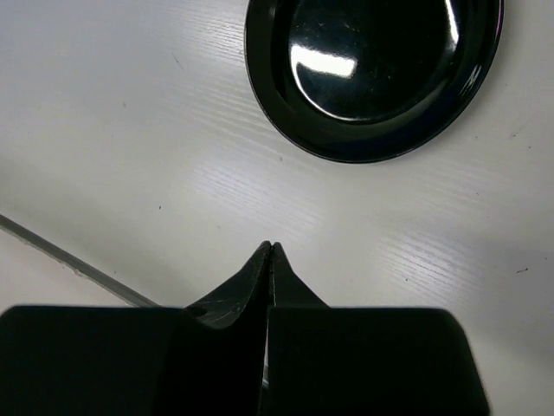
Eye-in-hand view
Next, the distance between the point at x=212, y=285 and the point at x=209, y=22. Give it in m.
0.225

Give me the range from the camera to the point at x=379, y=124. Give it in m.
0.213

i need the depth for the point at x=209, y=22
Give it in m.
0.252

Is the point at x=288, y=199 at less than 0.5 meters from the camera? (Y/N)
Y

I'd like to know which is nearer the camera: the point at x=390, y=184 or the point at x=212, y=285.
point at x=390, y=184

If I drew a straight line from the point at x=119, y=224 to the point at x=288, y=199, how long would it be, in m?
0.196

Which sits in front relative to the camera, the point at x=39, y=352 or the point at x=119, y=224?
point at x=39, y=352

